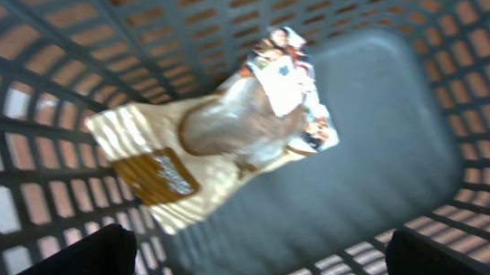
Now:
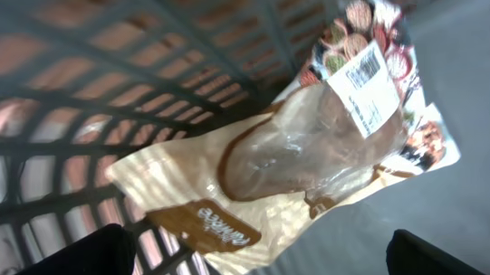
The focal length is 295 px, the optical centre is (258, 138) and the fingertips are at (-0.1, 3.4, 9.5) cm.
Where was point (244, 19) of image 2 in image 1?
[209, 26]
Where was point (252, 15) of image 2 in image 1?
[215, 24]
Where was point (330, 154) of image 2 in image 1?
[256, 126]
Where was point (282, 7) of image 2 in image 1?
[233, 23]
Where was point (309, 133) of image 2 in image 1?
[243, 109]
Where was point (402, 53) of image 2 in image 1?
[304, 67]
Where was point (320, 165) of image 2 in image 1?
[249, 134]
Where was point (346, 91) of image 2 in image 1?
[268, 85]
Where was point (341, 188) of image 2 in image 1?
[261, 158]
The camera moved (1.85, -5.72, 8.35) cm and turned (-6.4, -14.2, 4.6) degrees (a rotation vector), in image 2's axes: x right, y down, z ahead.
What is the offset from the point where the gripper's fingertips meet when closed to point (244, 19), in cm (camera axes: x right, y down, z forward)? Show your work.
Same point in image 1: (209, 26)
Lens distortion: small
With the camera's turn undone = (209, 26) rotated by (6.4, 14.2, -4.6) degrees = (272, -10)
Shift in y = -10 - 19 = -29 px
Pixels from centre = -10 - 138 = -148 px
Depth = (focal length * move down - pixels from centre * move ahead) / shift = (295 * (-5.72) - (-148) * 8.35) / (-29) = (-1687.4 - (-1235.8)) / (-29) = -451.6 / (-29) = 15.6 cm
Right of the camera = (x - centre x) * depth / focal length = (244 - 258) * 15.6 / 295 = -0.7 cm
Down from the camera = (y - centre y) * depth / focal length = (19 - 138) * 15.6 / 295 = -6.3 cm
Offset = (right, down, depth) - fingertips = (-0.7, -6.3, 15.6) - (-0.1, 3.4, 9.5) = (-0.6, -9.7, 6.1) cm
Would closing now pinch that exact spot? no
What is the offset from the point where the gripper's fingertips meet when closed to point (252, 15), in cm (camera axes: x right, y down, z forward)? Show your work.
Same point in image 1: (215, 24)
Lens distortion: small
With the camera's turn undone = (215, 24) rotated by (6.4, 14.2, -4.6) degrees = (277, -13)
Shift in y = -13 - 15 = -28 px
Pixels from centre = -13 - 138 = -151 px
Depth = (focal length * move down - pixels from centre * move ahead) / shift = (295 * (-5.72) - (-151) * 8.35) / (-28) = (-1687.4 - (-1260.85)) / (-28) = -426.55 / (-28) = 15.2 cm
Right of the camera = (x - centre x) * depth / focal length = (252 - 258) * 15.2 / 295 = -0.3 cm
Down from the camera = (y - centre y) * depth / focal length = (15 - 138) * 15.2 / 295 = -6.3 cm
Offset = (right, down, depth) - fingertips = (-0.3, -6.3, 15.2) - (-0.1, 3.4, 9.5) = (-0.2, -9.7, 5.7) cm
Would closing now pinch that exact spot? no
